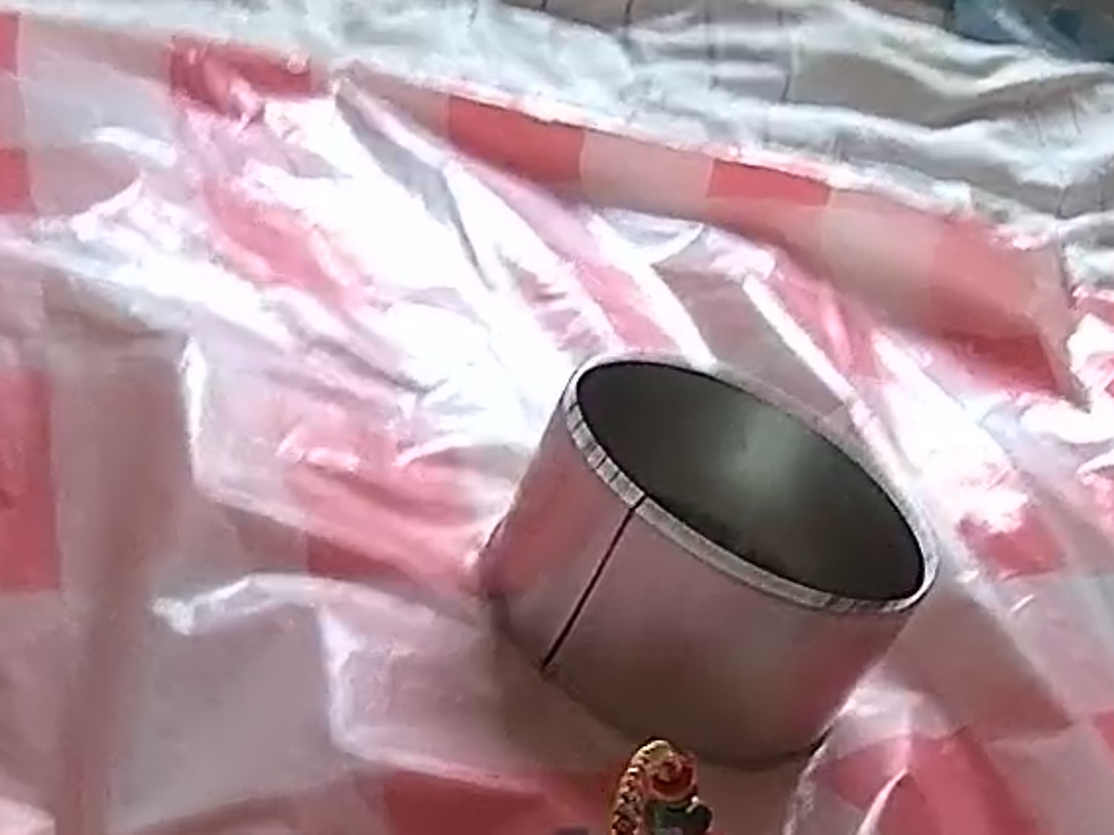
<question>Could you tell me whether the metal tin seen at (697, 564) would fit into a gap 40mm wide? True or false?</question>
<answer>false</answer>
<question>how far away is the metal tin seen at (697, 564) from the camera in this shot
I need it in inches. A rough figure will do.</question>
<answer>10</answer>
